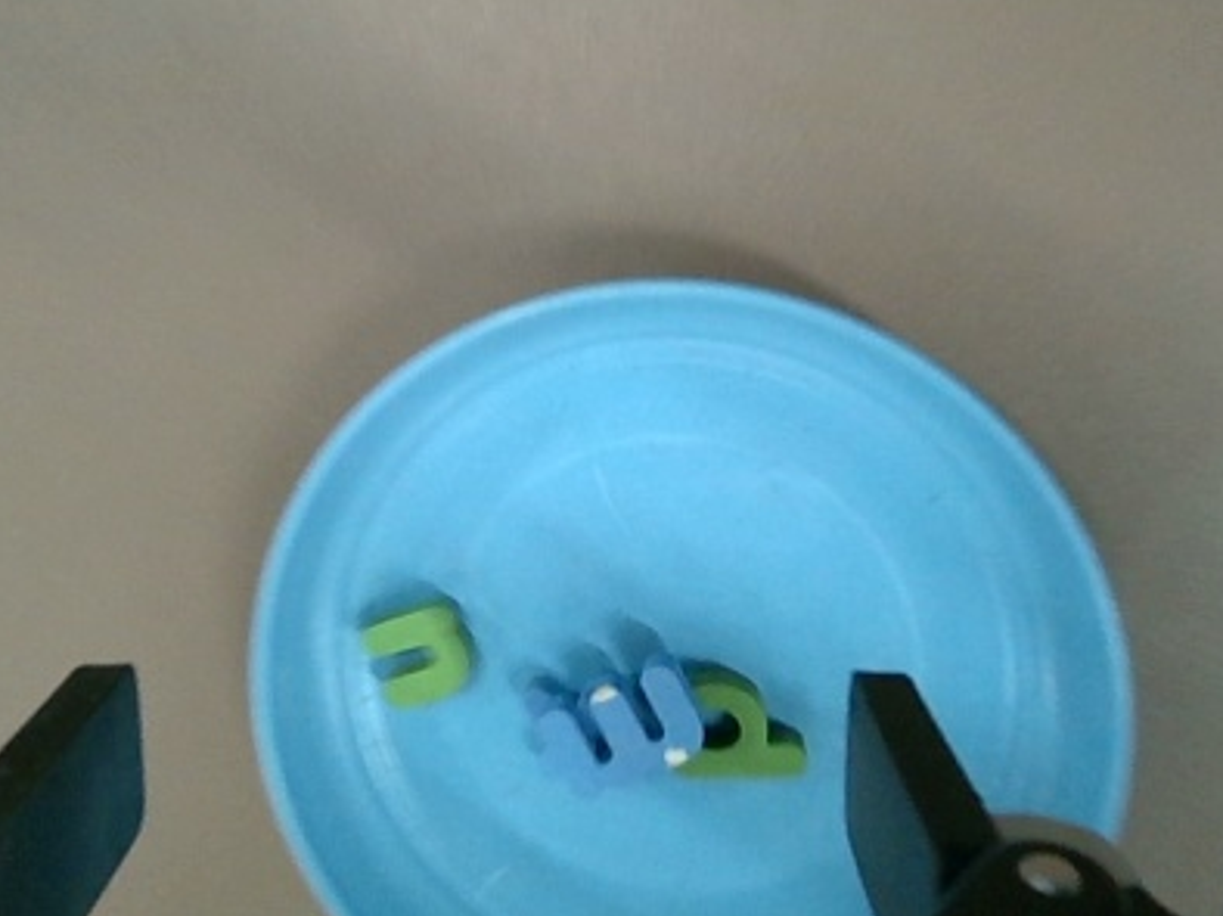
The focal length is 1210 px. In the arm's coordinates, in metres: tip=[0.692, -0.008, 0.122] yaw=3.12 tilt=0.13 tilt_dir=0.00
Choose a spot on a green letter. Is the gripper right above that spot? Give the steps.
Green letter: pixel (420, 647)
Going straight down, the gripper lands at: (596, 493)
Gap right in the image ≈ -0.045 m
Gap up in the image ≈ -0.040 m
Image right, in the arm's axes = (cos(yaw), sin(yaw)) = (cos(3.12), sin(3.12)) = (-1.000, 0.022)
Image up, in the arm's axes = (-sin(yaw), cos(yaw)) = (-0.022, -1.000)
Move = gap right × image right + gap up × image up = -0.045 × (-1.000, 0.022) + (-0.040) × (-0.022, -1.000) = (0.046, 0.039) m
Target = tip + move = (0.692, -0.008) + (0.046, 0.039) = (0.738, 0.031) m
Distance to move = √(0.046² + 0.039²) = 0.060 m
Lined up (within 0.02 m)? 0.060 ≥ 0.02, so no
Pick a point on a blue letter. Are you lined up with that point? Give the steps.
Blue letter: pixel (616, 718)
Going straight down, the gripper lands at: (596, 493)
Gap right in the image ≈ 0.005 m
Gap up in the image ≈ -0.051 m
Image right, in the arm's axes = (cos(yaw), sin(yaw)) = (cos(3.12), sin(3.12)) = (-1.000, 0.022)
Image up, in the arm's axes = (-sin(yaw), cos(yaw)) = (-0.022, -1.000)
Move = gap right × image right + gap up × image up = 0.005 × (-1.000, 0.022) + (-0.051) × (-0.022, -1.000) = (-0.004, 0.051) m
Target = tip + move = (0.692, -0.008) + (-0.004, 0.051) = (0.688, 0.043) m
Distance to move = √((-0.004)² + 0.051²) = 0.051 m
Lined up (within 0.02 m)? 0.051 ≥ 0.02, so no
